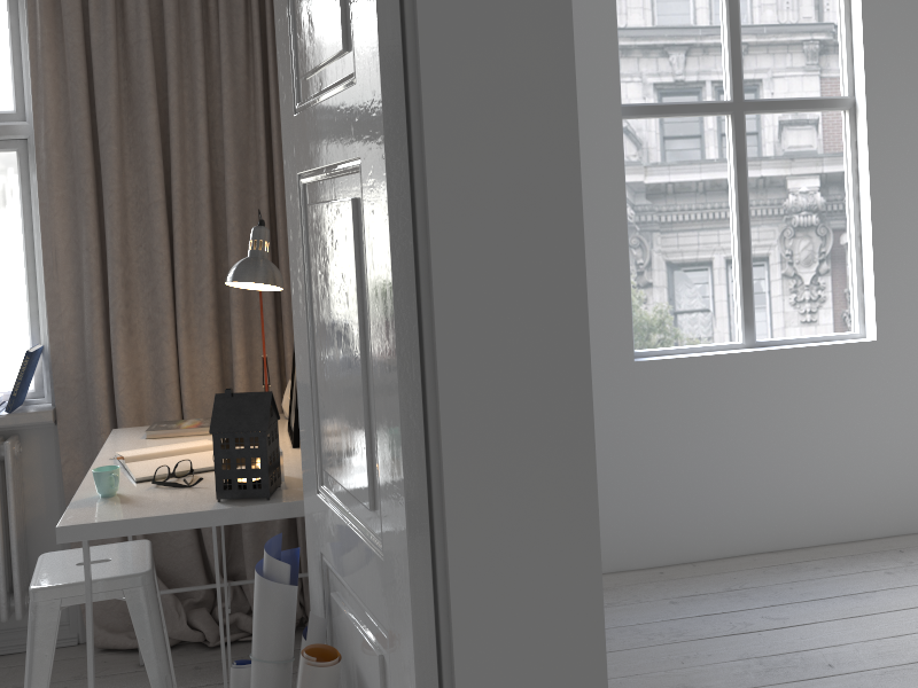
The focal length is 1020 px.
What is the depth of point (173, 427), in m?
3.13
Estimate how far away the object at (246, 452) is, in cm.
236.2
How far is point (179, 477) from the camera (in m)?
2.48
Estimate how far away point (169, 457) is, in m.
2.72
